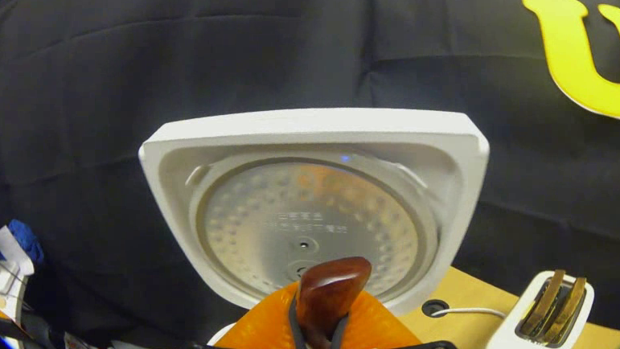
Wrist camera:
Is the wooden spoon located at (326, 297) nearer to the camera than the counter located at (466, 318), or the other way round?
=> The closer one is the wooden spoon.
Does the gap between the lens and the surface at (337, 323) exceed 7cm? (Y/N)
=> Y
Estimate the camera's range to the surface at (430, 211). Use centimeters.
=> Estimated at 14.7cm.
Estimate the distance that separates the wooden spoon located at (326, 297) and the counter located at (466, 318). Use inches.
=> Roughly 17.7in in a straight line.
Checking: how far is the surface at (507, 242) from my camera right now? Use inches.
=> The camera is 17.7in from the surface at (507, 242).
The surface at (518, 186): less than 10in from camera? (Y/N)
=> N
